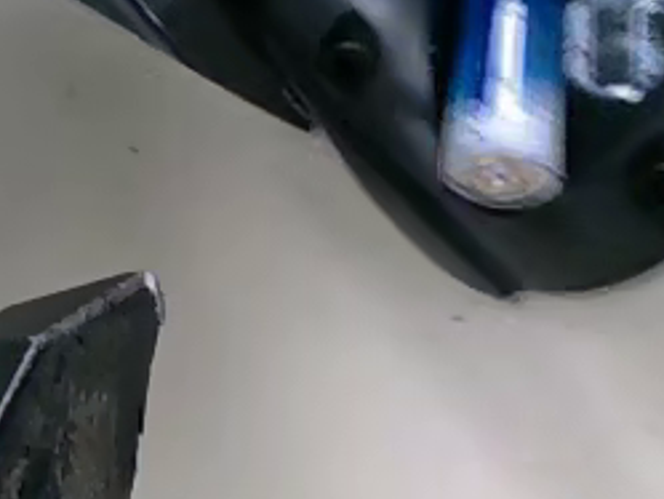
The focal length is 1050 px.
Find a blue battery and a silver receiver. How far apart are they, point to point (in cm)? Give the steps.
Blue battery: pixel (502, 62), depth ≈ 13.3 cm
Silver receiver: pixel (617, 36), depth ≈ 13.5 cm
Gap across the image ≈ 1.6 cm
Depth gap = 13.5 − 13.3 = 0.2 cm
Distance = √(gap across the image² + depth gap²) = √(1.6² + 0.2²) = 1.6 cm
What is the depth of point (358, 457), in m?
0.15
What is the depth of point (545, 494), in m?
0.14
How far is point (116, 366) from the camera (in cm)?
8.6
